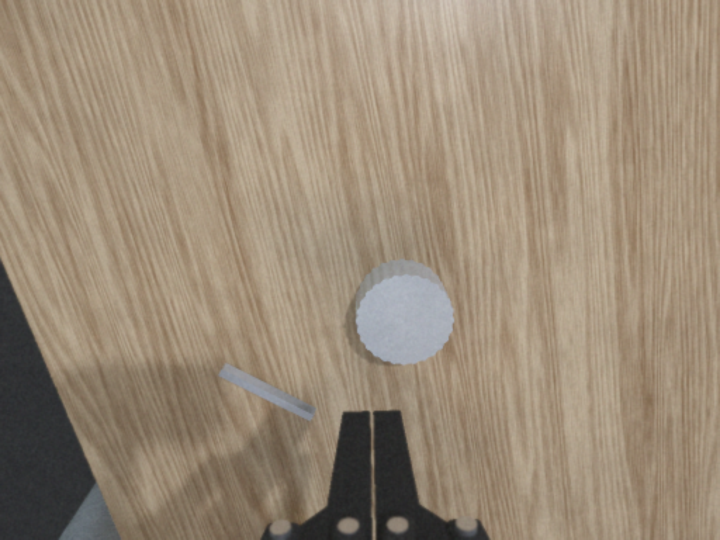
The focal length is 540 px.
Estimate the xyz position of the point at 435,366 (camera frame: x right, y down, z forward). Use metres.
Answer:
(0.046, 0.059, 0.329)

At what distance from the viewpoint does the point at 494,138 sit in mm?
286

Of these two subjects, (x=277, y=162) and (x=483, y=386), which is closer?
(x=277, y=162)

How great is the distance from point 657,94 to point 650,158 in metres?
0.03

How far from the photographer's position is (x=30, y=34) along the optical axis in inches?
10.56

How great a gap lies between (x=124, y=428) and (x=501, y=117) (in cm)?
29.3

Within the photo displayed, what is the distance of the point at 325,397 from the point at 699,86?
270mm

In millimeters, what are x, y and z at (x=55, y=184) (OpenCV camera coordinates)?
(-165, -46, 292)

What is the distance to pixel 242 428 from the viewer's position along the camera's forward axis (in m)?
0.34

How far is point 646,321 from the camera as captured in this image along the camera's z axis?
0.32 m

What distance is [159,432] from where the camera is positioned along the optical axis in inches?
13.49

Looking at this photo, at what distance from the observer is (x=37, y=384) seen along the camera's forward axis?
138.6 centimetres

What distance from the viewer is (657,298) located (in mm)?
317

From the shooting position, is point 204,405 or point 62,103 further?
point 204,405

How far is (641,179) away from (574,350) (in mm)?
107

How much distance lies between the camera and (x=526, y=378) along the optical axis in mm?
333

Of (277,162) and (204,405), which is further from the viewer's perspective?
(204,405)
